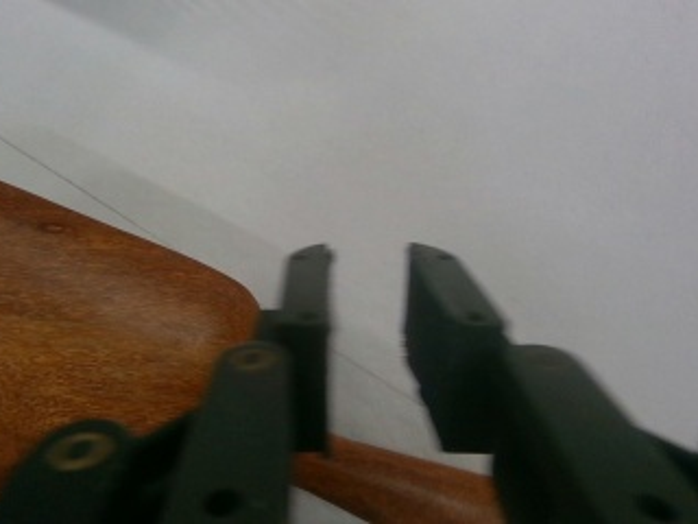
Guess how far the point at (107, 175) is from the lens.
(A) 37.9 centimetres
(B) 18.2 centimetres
(B) 18.2 centimetres
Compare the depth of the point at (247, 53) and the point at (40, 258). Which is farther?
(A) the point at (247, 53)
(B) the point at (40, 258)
(A) the point at (247, 53)
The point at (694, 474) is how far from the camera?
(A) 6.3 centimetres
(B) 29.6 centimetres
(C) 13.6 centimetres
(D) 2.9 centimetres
(A) 6.3 centimetres
